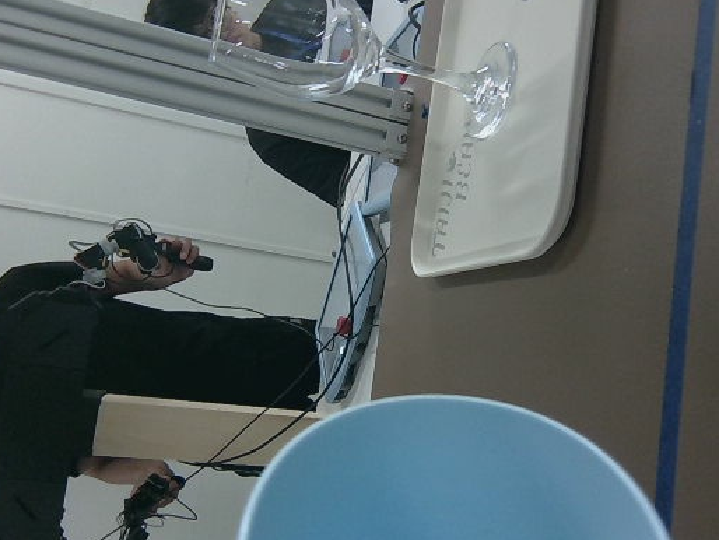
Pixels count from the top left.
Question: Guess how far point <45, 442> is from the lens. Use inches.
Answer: The camera sees point <45, 442> at a depth of 42.6 in.

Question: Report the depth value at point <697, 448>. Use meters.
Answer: In camera coordinates, point <697, 448> has a depth of 0.236 m.

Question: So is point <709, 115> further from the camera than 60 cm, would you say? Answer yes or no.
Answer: no

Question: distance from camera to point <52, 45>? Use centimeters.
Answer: The estimated depth of point <52, 45> from the camera is 56.1 cm.

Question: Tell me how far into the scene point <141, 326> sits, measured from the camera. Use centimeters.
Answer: From where the picture was taken, point <141, 326> is about 155.1 cm away.

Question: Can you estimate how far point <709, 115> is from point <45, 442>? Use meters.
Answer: The distance from point <45, 442> to point <709, 115> is 1.108 m.

